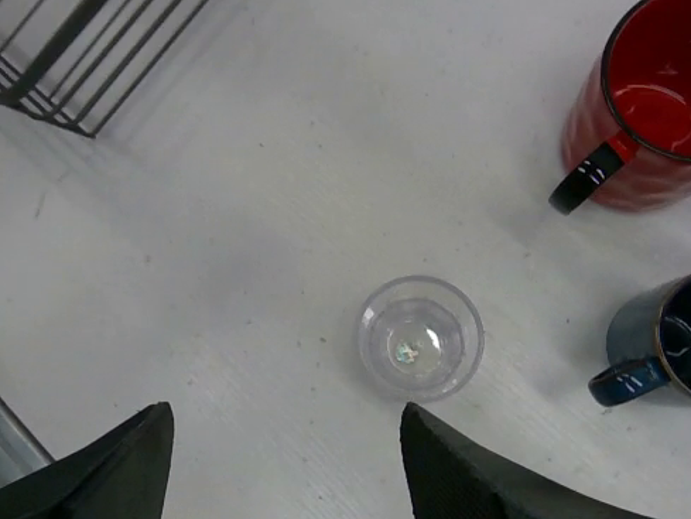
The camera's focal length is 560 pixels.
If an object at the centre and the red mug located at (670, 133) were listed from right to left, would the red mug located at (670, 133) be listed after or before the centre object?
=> Before
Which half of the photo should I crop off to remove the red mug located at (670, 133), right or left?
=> Right
